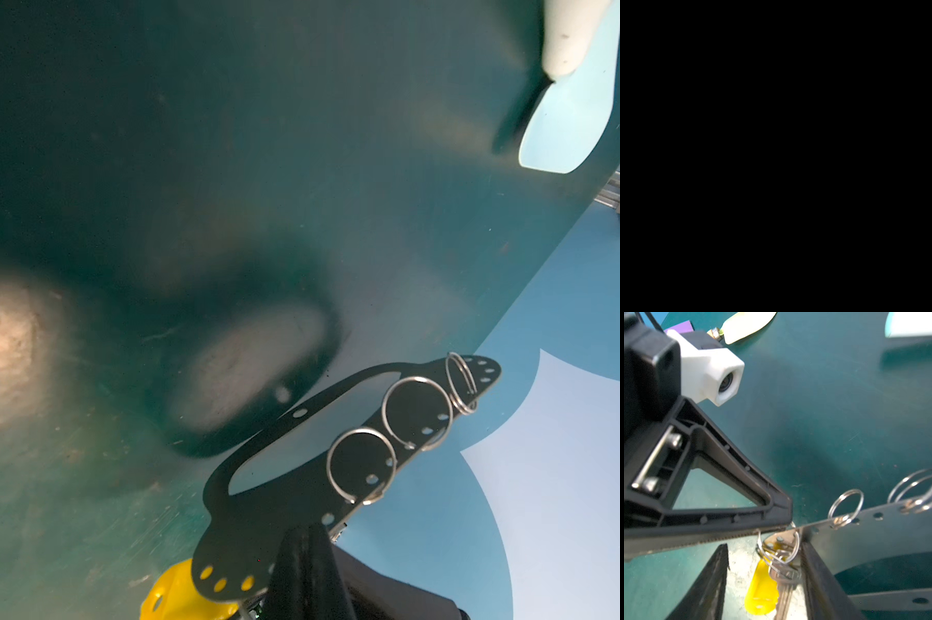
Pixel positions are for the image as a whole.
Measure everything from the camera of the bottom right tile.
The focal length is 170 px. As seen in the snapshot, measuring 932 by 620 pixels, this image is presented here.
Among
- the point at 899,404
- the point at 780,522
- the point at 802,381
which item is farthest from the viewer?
the point at 802,381

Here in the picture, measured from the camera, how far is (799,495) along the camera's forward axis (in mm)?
164

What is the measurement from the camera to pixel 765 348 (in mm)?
237

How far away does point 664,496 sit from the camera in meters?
0.07

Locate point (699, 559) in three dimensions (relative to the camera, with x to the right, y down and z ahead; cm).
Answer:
(-8.4, 9.2, 18.4)

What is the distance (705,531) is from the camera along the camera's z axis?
72 millimetres

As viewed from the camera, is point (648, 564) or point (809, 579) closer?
point (809, 579)

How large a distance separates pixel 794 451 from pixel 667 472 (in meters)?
0.12

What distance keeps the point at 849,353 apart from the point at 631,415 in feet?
0.67

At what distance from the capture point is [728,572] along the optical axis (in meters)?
0.17

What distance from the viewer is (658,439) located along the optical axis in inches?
2.76

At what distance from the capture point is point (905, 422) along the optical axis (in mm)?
149

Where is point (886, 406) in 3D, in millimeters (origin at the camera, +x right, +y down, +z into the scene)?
(94, -49, 157)

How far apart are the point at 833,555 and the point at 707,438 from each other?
0.10m

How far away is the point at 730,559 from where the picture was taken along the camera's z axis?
17.1 cm

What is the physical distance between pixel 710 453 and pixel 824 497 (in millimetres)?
103

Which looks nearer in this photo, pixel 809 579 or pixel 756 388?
pixel 809 579
